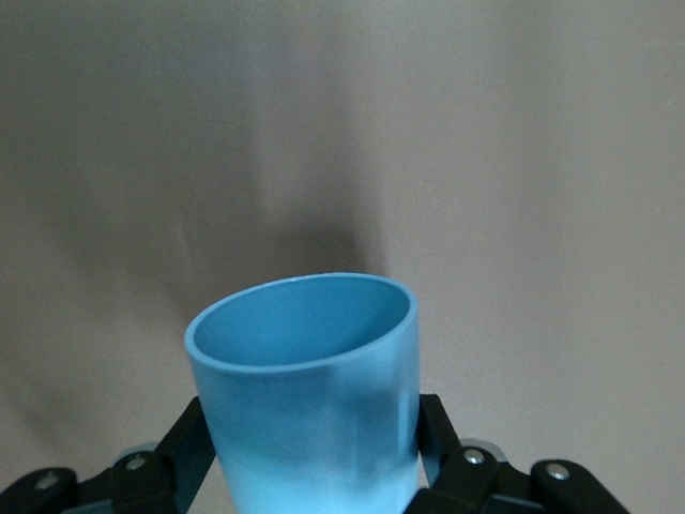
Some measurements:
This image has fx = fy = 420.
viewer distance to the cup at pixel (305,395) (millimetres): 109
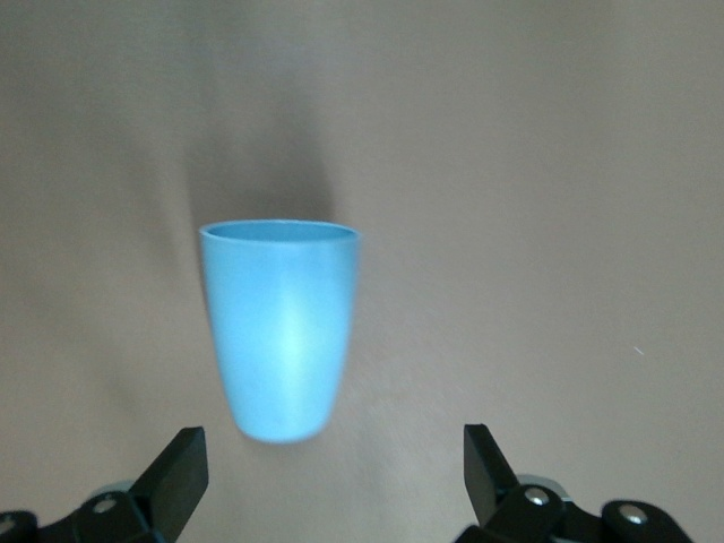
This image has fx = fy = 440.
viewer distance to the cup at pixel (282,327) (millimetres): 207
